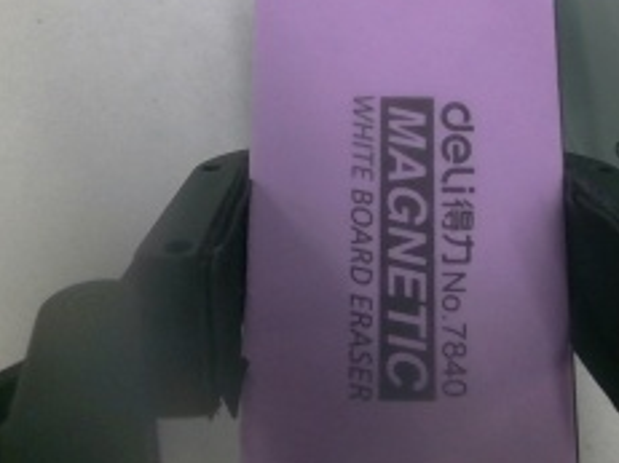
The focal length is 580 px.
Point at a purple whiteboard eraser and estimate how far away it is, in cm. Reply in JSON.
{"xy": [408, 378], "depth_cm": 7.3}
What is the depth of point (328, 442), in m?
0.073
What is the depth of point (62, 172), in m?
0.118
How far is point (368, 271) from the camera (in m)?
0.077
